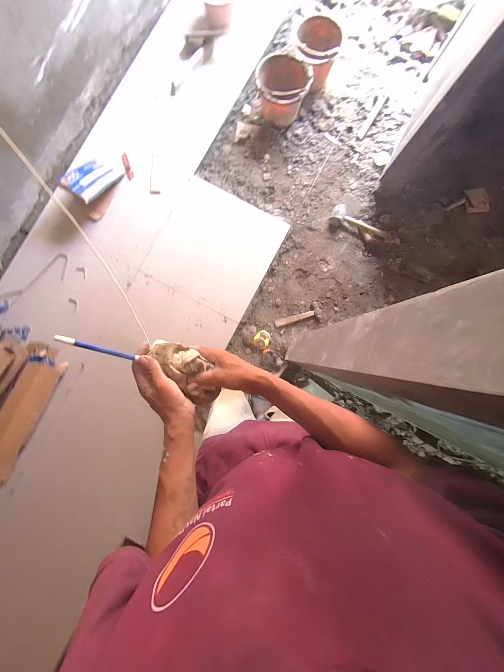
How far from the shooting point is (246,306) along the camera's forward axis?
139.0 cm

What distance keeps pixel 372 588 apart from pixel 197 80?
2.230 meters

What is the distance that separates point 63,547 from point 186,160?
2.425 m

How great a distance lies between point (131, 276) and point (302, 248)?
0.955m

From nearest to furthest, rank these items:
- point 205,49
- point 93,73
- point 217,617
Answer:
point 217,617, point 93,73, point 205,49

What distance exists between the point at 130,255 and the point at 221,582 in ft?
4.943

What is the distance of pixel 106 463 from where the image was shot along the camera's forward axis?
1640 millimetres

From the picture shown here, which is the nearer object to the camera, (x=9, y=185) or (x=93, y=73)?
(x=9, y=185)

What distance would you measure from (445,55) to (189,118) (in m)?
1.597

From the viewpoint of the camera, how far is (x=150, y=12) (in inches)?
61.08

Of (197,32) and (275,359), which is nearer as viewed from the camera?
(275,359)

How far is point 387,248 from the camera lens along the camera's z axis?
4.888 feet

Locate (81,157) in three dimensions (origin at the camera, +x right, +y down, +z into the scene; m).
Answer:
(-0.983, -1.033, 1.491)

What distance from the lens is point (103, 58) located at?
1.405 meters

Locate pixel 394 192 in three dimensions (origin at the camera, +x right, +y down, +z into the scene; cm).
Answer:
(74.4, -74.9, 134.8)

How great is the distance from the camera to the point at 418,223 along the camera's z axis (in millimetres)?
1549

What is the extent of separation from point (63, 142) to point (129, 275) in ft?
2.631

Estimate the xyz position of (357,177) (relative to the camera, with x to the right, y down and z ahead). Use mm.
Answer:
(628, -940, 1532)

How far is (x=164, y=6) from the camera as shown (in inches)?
64.05

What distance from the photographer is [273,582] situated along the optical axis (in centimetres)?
18.1

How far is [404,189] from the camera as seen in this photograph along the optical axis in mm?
1521

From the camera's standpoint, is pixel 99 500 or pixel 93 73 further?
pixel 99 500

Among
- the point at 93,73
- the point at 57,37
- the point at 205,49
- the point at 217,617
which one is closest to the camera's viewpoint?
the point at 217,617
